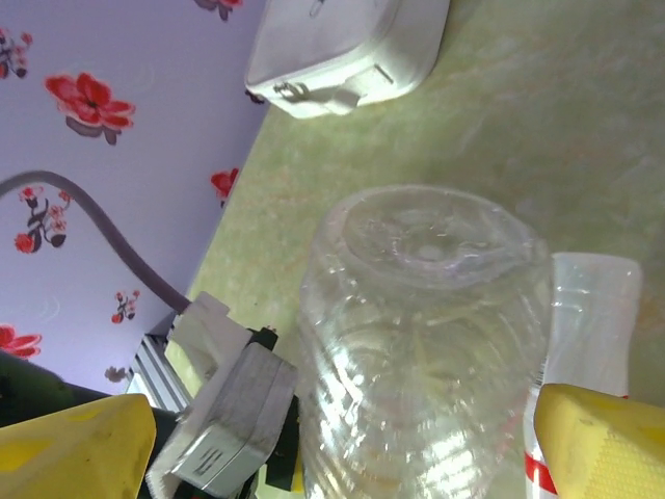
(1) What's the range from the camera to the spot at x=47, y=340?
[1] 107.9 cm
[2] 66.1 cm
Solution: 2
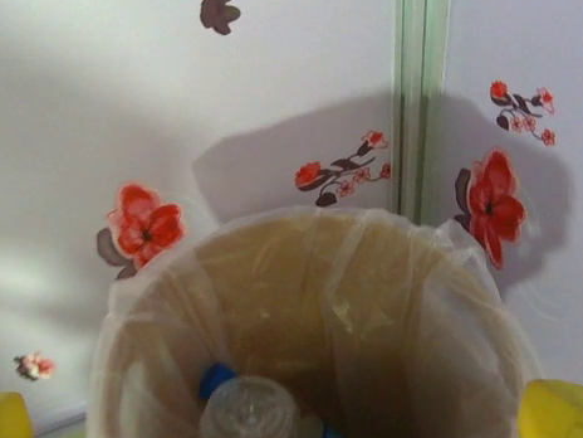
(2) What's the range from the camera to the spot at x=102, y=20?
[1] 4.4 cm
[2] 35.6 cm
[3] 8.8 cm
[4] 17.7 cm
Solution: 2
